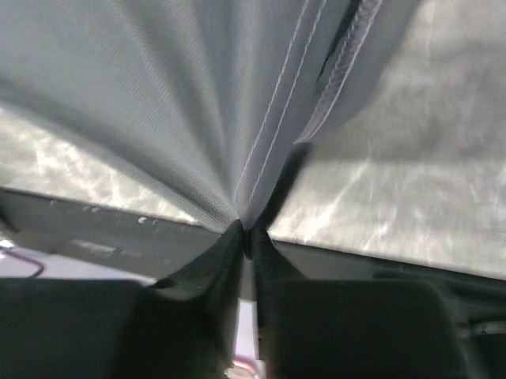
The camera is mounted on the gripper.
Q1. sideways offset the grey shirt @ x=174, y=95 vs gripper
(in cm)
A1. left by 4

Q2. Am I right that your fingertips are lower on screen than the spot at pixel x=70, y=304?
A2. No.

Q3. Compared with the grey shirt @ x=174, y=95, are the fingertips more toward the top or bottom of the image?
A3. Bottom.

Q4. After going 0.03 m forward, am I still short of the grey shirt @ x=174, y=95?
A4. Yes.

